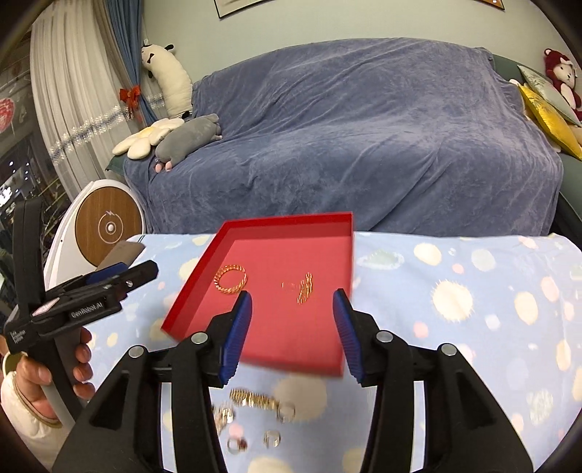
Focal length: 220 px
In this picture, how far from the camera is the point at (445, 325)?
Roughly 21.3 centimetres
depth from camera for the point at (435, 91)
Roughly 76.1 centimetres
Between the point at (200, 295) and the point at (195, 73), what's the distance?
Roughly 180.9 centimetres
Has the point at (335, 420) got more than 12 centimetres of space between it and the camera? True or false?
True
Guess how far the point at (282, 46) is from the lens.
Roughly 108.6 centimetres
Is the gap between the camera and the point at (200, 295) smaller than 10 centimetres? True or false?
False
